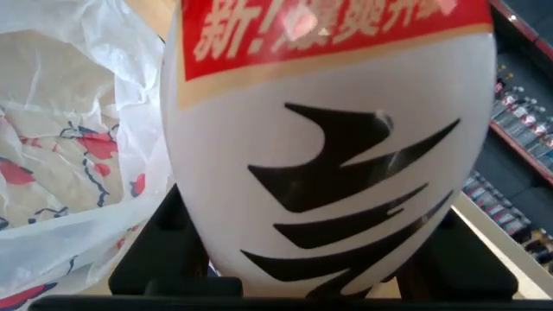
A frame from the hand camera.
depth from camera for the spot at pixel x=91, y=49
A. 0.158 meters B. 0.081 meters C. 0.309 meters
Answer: C. 0.309 meters
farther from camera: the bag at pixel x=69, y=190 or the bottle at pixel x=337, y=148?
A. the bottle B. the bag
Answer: B. the bag
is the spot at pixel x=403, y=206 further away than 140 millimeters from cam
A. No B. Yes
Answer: A. No
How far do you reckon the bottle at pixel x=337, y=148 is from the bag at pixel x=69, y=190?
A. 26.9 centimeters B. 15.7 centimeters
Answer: A. 26.9 centimeters
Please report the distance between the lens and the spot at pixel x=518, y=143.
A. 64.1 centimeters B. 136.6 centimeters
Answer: B. 136.6 centimeters
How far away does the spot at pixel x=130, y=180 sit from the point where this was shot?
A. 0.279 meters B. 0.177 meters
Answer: A. 0.279 meters
